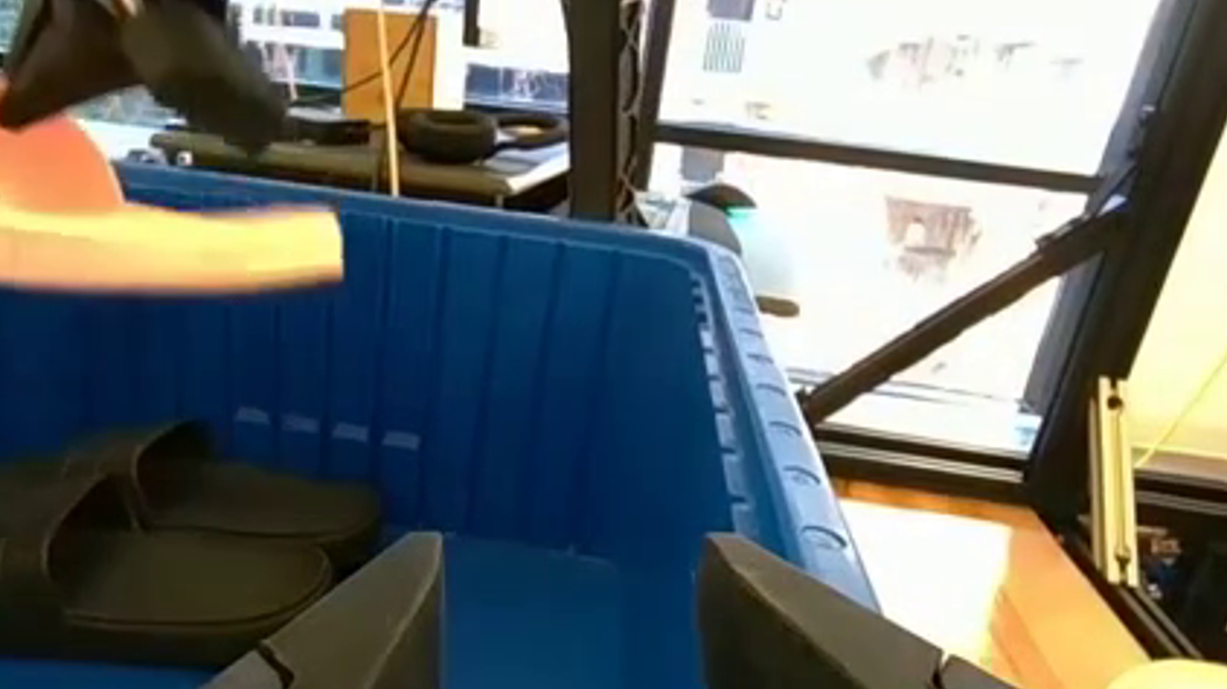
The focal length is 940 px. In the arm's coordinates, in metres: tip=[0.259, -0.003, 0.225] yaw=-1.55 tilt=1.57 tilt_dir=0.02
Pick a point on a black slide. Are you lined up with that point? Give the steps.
Black slide: at (30, 579)
Spot straight below the gripper: below the image
Offset right in the image ~ -0.202 m
Offset up in the image ~ 0.286 m
Image right, in the arm's axes = (cos(yaw), sin(yaw)) = (cos(-1.55), sin(-1.55)) = (0.021, -1.000)
Image up, in the arm's axes = (-sin(yaw), cos(yaw)) = (1.000, 0.021)
Move = offset right * image right + offset up * image up = -0.202 * (0.021, -1.000) + 0.286 * (1.000, 0.021) = (0.282, 0.208) m
Target = tip + move = (0.259, -0.003) + (0.282, 0.208) = (0.541, 0.205) m
Distance to move = sqrt(0.282**2 + 0.208**2) = 0.350 m
Lined up (within 0.02 m)? 0.350 >= 0.02, so no
